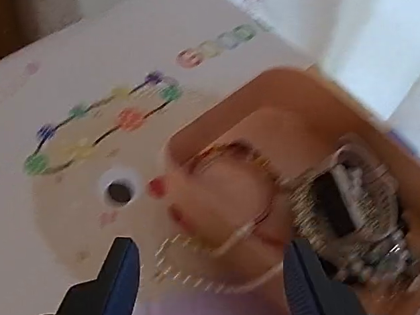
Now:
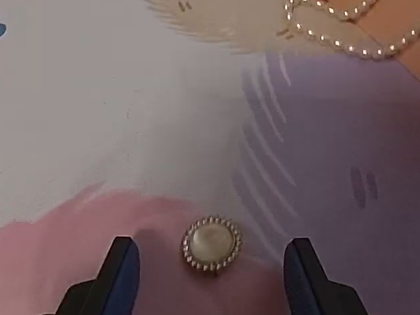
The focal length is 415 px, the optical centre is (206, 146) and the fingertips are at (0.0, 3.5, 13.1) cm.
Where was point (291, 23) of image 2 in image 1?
[163, 268]
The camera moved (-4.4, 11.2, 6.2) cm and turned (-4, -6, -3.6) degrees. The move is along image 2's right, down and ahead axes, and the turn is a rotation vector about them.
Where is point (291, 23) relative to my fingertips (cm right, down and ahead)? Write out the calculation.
Same point in image 1: (163, 268)
Lens distortion: small
Corrected for the turn = (163, 268) rotated by (4, 6, 3.6) degrees = (200, 235)
Disparity in y = 235 − 23 = 212 px
Pixels from centre = 235 − 146 = 89 px
Depth = (focal length × move down − pixels from centre × move ahead) / disparity = (415 × 11.2 − 89 × 6.2) / 212 = (4648 − 551.8) / 212 = 4096.2 / 212 = 19.3 cm
Right of the camera ≈ 4.2 cm
Down from the camera ≈ -6.0 cm
From the fingertips = (right, down, depth) − fingertips = (4.2, -6.0, 19.3) − (0.0, 3.5, 13.1) = (4.2, -9.5, 6.2) cm
Between the fingers? no
